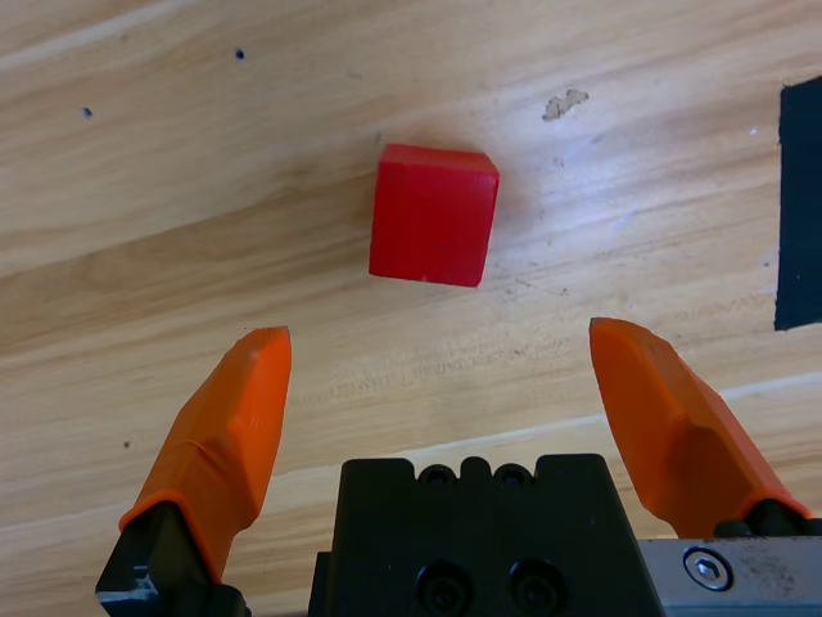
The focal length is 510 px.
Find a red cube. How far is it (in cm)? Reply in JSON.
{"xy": [434, 202], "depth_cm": 16.5}
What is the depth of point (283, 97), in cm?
19.1
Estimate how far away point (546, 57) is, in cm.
18.1
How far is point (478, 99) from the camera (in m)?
0.189
